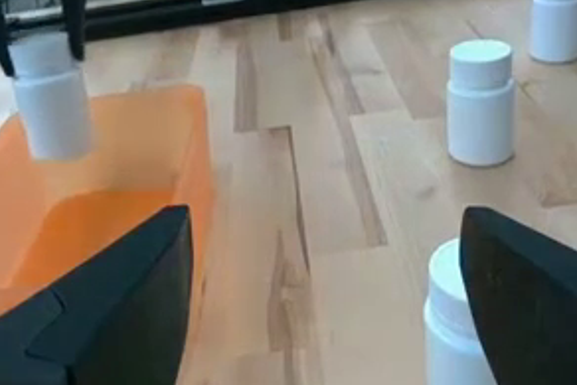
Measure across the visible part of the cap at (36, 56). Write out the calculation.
Physical size ≈ 3.0 cm
Opposite edges: (14, 62), (68, 48)
Size in pixels = √((68 - 14)² + (62 - 48)²) = 56 px
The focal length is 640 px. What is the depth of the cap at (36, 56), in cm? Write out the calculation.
Distance = focal length × physical size / size in pixels = 640 × 3.0 / 56 = 34.3 cm
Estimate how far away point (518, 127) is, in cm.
40.5
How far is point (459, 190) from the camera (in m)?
0.356
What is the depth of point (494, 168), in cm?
37.0
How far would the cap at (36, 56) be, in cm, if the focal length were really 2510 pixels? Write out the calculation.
Distance = focal length × physical size / size in pixels = 2510 × 3.0 / 56 = 134.5 cm
